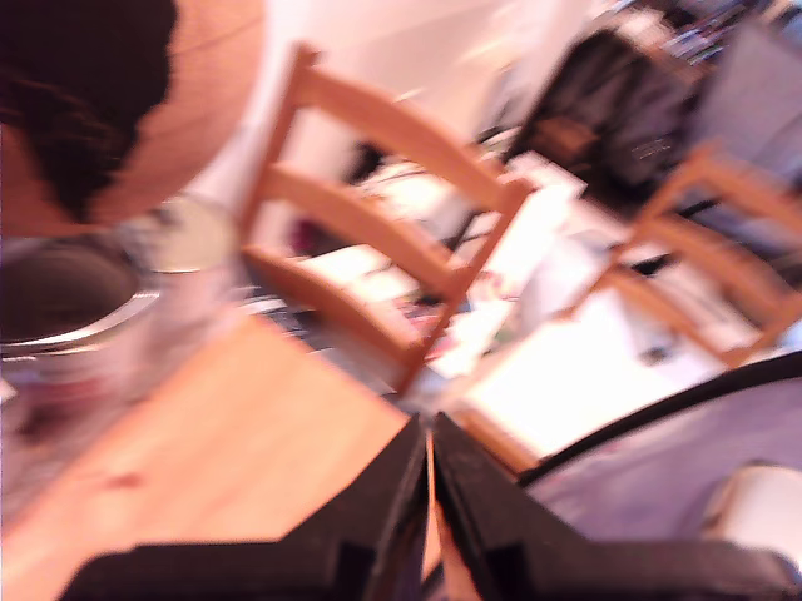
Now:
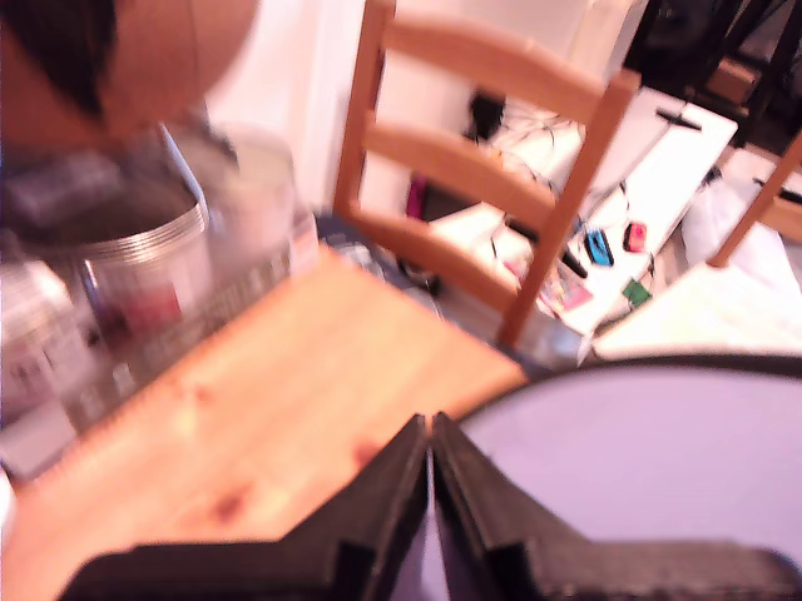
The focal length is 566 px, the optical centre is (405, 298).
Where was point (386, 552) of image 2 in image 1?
on the gripper
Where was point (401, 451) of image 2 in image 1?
on the gripper
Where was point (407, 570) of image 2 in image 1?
on the gripper
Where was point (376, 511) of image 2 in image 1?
on the gripper
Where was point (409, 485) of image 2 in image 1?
on the gripper
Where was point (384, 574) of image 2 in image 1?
on the gripper
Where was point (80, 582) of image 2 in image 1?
on the gripper
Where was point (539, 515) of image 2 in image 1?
on the gripper
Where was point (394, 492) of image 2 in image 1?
on the gripper
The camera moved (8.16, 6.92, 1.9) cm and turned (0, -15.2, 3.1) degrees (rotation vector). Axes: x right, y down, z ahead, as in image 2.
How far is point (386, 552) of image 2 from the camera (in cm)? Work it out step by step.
Same point in image 1: it moves with the camera, so can't triangulate
Depth ~ 8.0 cm
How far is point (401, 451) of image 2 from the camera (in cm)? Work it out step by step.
Same point in image 1: it moves with the camera, so can't triangulate
Depth ~ 10.9 cm
